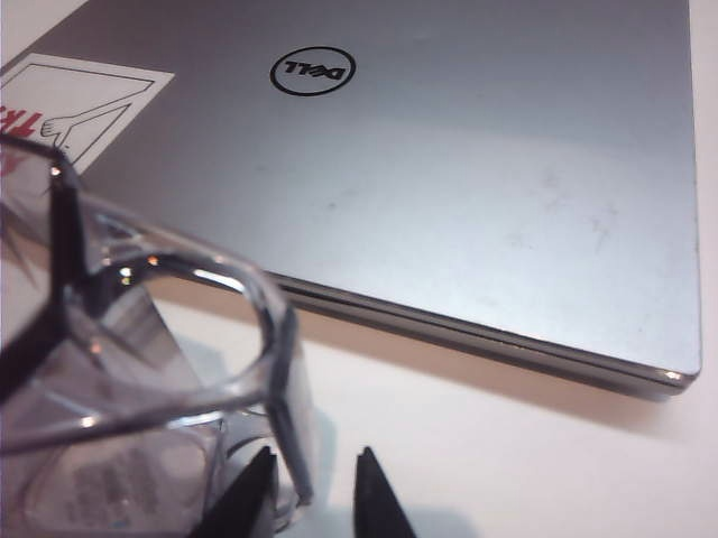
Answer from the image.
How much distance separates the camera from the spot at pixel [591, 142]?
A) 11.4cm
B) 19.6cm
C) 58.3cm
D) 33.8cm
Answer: B
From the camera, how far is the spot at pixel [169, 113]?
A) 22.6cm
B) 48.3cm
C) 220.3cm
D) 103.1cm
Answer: A
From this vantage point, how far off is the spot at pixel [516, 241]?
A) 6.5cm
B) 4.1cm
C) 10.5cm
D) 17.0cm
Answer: D
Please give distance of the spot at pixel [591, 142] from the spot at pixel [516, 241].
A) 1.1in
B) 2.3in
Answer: B
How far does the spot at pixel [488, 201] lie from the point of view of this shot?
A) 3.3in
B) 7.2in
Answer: B
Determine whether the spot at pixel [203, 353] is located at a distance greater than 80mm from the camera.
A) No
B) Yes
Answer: B
